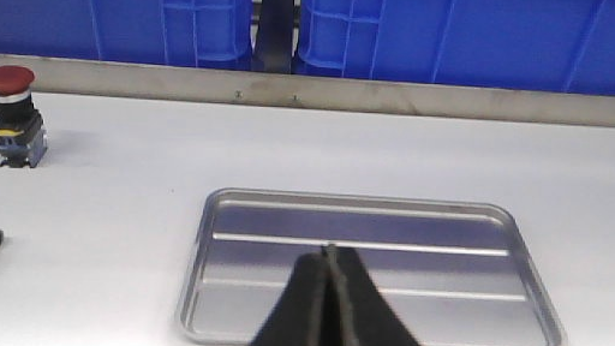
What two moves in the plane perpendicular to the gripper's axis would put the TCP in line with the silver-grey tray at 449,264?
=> 8.9 cm to the right and 16.2 cm down.
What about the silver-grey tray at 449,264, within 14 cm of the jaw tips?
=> No.
